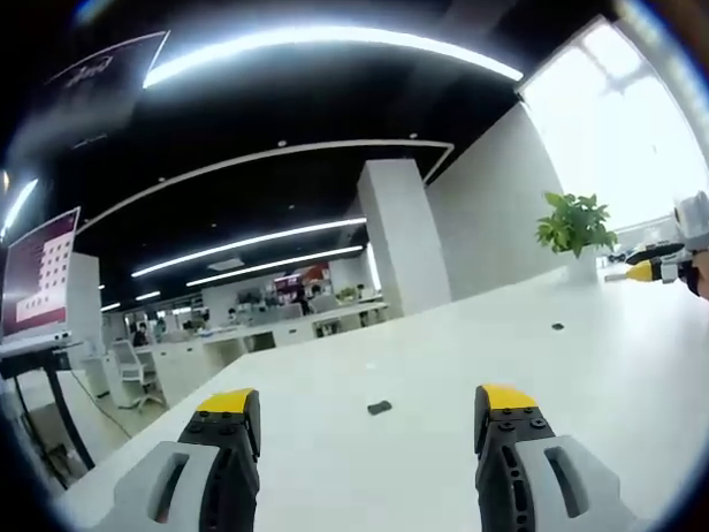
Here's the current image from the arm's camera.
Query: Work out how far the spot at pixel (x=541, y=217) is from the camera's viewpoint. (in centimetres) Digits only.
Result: 193.0
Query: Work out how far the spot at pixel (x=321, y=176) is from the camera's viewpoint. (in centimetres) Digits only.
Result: 319.4
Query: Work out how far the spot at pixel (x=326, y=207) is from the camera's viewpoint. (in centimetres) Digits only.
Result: 411.3
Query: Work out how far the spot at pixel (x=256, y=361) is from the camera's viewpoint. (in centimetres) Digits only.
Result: 75.1
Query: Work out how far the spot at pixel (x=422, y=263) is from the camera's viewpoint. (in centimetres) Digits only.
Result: 286.5
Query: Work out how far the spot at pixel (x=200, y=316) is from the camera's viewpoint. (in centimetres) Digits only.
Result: 451.3
